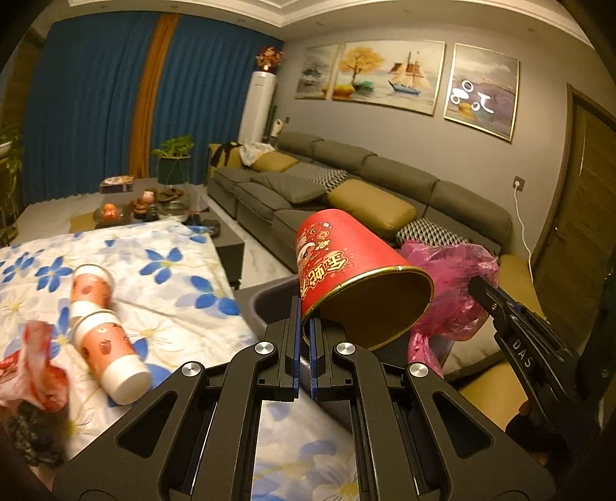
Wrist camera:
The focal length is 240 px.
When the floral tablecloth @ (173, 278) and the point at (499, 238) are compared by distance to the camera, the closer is the floral tablecloth @ (173, 278).
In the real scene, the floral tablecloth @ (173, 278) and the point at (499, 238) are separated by 1.75 m, point to point.
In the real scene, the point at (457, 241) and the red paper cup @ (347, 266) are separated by 1.41 m, point to point.
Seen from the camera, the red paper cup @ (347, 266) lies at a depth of 0.11 m.
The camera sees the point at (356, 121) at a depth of 2.11 m.
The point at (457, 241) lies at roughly 1.19 m from the camera.
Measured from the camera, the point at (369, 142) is 2.05 m away.
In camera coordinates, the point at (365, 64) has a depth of 1.84 m.
